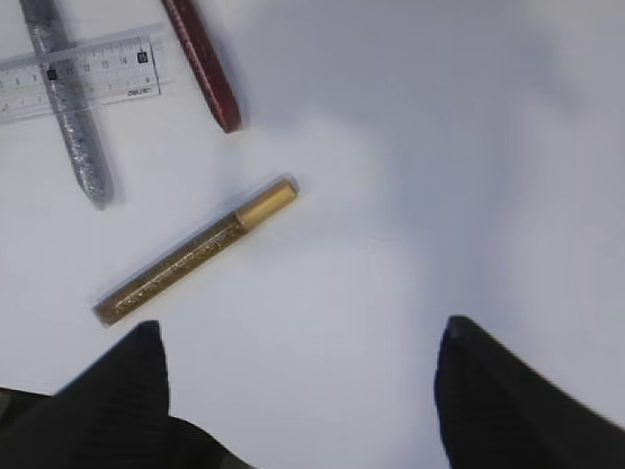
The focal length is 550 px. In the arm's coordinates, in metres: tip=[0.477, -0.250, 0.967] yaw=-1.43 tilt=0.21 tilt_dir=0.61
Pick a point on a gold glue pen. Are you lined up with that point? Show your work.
Gold glue pen: pixel (188, 256)
Going straight down, the gripper lands at: (326, 188)
Gap right in the picture ≈ -0.072 m
Gap up in the picture ≈ -0.035 m
Picture right, in the arm's axes = (cos(yaw), sin(yaw)) = (cos(-1.43), sin(-1.43)) = (0.140, -0.990)
Picture up, in the arm's axes = (-sin(yaw), cos(yaw)) = (0.990, 0.140)
Move = gap right × picture right + gap up × picture up = -0.072 × (0.140, -0.990) + (-0.035) × (0.990, 0.140) = (-0.045, 0.066) m
Goal = tip + move = (0.477, -0.250) + (-0.045, 0.066) = (0.432, -0.184) m
Length of the move = √((-0.045)² + 0.066²) = 0.080 m
Lined up (within 0.02 m)? 0.080 ≥ 0.02, so no
